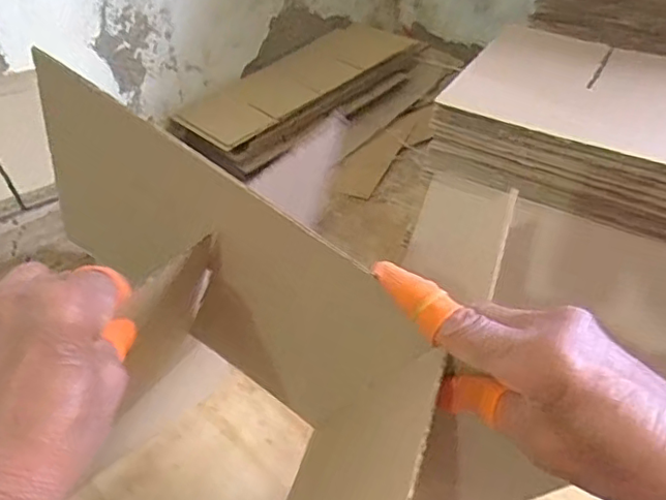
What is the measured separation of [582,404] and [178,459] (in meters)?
0.401

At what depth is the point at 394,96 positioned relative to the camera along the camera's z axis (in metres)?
0.978

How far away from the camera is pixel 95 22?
2.498ft

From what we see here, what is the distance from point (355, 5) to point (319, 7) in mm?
125

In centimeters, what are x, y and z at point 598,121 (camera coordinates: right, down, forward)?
(26.9, -13.1, 62.1)

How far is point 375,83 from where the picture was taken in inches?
38.04

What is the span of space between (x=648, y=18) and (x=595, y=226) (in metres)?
0.302

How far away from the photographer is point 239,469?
53.3 cm

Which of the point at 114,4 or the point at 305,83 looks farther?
the point at 305,83

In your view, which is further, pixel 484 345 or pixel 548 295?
pixel 548 295

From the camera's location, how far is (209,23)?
891mm

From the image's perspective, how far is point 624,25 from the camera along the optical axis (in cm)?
69.5

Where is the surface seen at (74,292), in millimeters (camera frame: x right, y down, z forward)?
(-102, 17, 243)

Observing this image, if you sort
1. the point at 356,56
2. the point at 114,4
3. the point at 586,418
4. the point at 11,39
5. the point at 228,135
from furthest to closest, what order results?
1. the point at 356,56
2. the point at 228,135
3. the point at 114,4
4. the point at 11,39
5. the point at 586,418

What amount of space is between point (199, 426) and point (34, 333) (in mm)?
359

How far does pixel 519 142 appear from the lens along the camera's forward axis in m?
0.543

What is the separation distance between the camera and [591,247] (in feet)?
1.723

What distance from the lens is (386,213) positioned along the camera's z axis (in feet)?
2.684

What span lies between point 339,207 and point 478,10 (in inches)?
19.18

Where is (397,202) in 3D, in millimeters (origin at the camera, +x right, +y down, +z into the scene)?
(88, -64, 836)

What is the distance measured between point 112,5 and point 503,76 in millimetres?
488

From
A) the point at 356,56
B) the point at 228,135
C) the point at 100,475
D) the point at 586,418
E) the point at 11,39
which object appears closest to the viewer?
the point at 586,418
